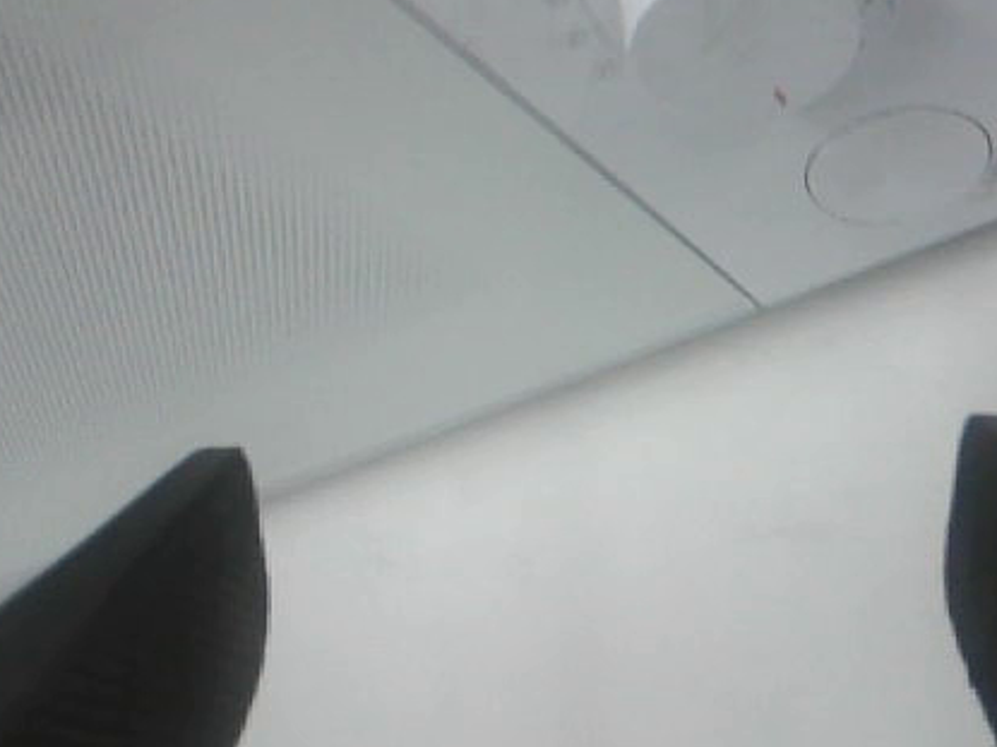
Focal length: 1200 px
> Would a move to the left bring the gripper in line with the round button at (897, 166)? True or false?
false
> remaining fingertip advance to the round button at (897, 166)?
11.5 centimeters
